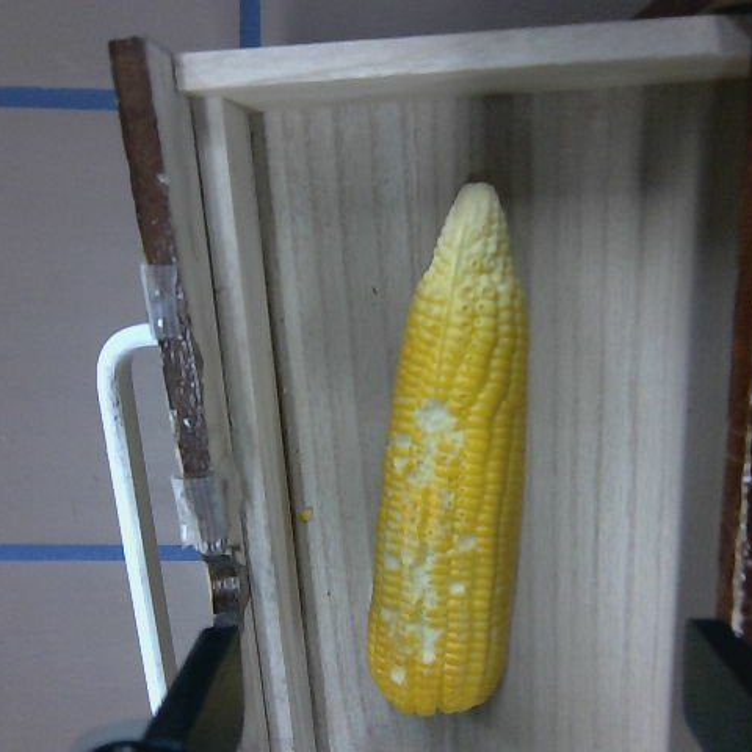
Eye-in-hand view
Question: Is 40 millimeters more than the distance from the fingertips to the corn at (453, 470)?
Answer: No

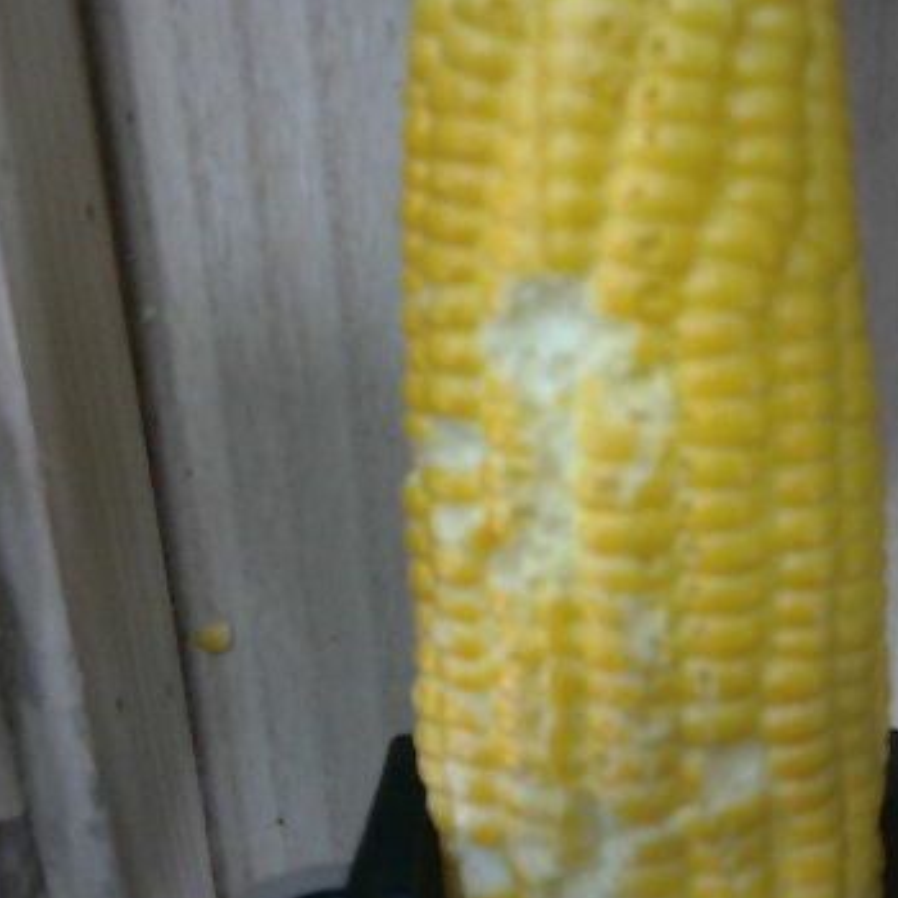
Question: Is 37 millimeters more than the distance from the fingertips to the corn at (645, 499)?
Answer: No

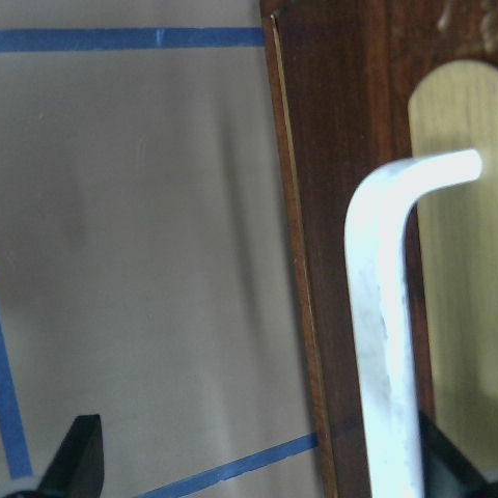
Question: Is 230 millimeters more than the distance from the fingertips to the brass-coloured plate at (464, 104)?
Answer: Yes

